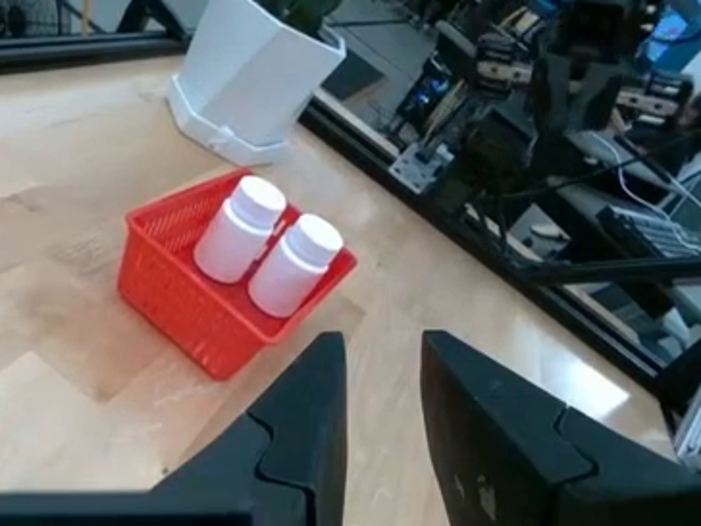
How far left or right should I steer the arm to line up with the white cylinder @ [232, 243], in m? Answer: left: 0.072 metres
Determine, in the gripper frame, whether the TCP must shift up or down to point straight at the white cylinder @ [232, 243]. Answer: down
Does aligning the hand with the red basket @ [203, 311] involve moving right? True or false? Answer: false
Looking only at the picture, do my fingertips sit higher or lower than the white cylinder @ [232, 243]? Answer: lower
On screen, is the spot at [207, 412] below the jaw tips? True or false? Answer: true
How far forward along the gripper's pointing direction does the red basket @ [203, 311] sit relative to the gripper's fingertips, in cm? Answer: 22.0 centimetres
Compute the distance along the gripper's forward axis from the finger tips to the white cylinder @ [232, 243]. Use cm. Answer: 30.2 centimetres
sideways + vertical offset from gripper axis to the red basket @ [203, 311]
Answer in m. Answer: left: 0.077 metres / down: 0.102 metres
